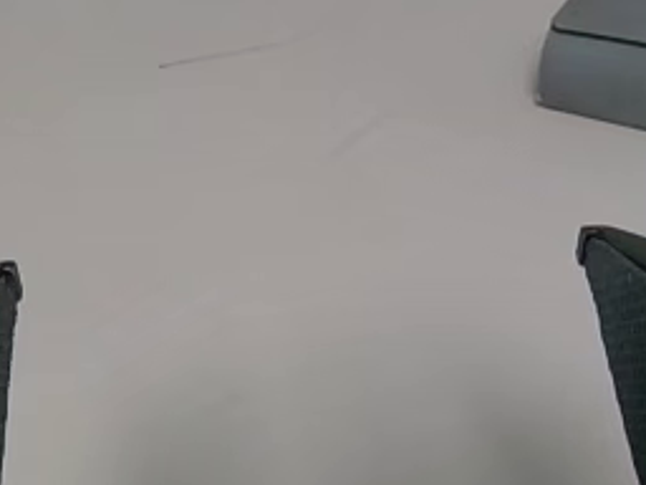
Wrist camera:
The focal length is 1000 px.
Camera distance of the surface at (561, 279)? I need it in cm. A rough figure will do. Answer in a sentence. Judging by eye, the surface at (561, 279) is 27 centimeters from the camera.
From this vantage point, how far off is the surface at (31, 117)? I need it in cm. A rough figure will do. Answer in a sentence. The estimated depth of the surface at (31, 117) from the camera is 36 centimeters.
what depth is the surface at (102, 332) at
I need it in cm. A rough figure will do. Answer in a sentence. The surface at (102, 332) lies at roughly 27 centimeters from the camera.
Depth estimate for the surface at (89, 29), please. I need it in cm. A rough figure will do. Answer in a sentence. The distance from the camera to the surface at (89, 29) is 41 centimeters.
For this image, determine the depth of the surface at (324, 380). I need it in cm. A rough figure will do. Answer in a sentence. Judging by eye, the surface at (324, 380) is 25 centimeters from the camera.
